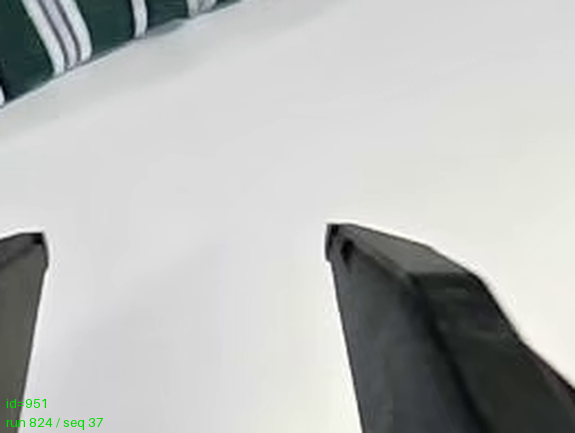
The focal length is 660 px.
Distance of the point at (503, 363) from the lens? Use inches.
It's about 2.7 inches away.
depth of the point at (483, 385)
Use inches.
It's roughly 2.6 inches from the lens.
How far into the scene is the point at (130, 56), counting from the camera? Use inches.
Somewhere near 6.5 inches.
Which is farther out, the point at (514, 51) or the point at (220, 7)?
The point at (514, 51) is more distant.
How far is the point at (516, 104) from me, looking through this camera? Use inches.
Looks like 7.9 inches.
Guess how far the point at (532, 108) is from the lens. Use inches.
7.9 inches.
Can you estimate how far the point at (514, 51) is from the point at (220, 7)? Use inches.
Roughly 3.6 inches in a straight line.
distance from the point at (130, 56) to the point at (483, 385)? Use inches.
They're about 5.1 inches apart.
